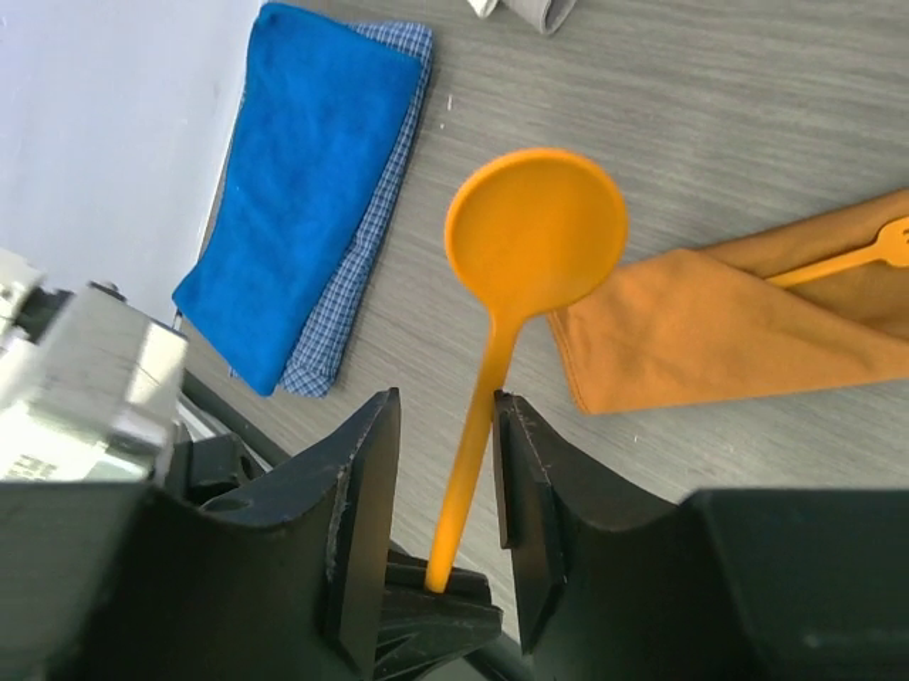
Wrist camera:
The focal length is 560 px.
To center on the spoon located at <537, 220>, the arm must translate right.
